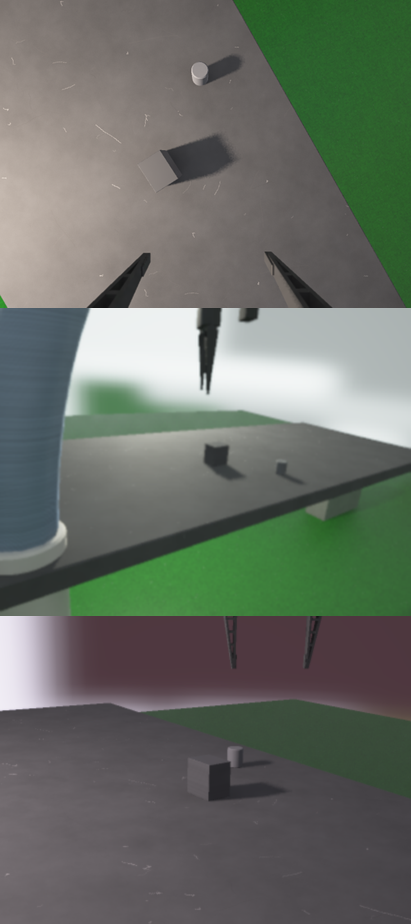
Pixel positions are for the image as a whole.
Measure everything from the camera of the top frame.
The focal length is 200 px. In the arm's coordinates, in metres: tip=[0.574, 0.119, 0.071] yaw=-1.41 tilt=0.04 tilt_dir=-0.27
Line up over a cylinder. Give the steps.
Cylinder: at (199, 73)
Where the gripper would land: (204, 199)
Offset right in the image ≈ -0.004 m
Offset up in the image ≈ 0.175 m
Image right, in the arm's axes = (cos(yaw), sin(yaw)) = (cos(-1.41), sin(-1.41)) = (0.160, -0.987)
Image up, in the arm's axes = (-sin(yaw), cos(yaw)) = (0.987, 0.160)
Move = offset right · image right + offset up · image up = -0.004 · (0.160, -0.987) + 0.175 · (0.987, 0.160) = (0.172, 0.032) m
Goal = tip + move = (0.574, 0.119) + (0.172, 0.032) = (0.746, 0.151) m
Distance to move = √(0.172² + 0.032²) = 0.175 m
Lined up before moving (within 0.02 m)? 0.175 ≥ 0.02, so no
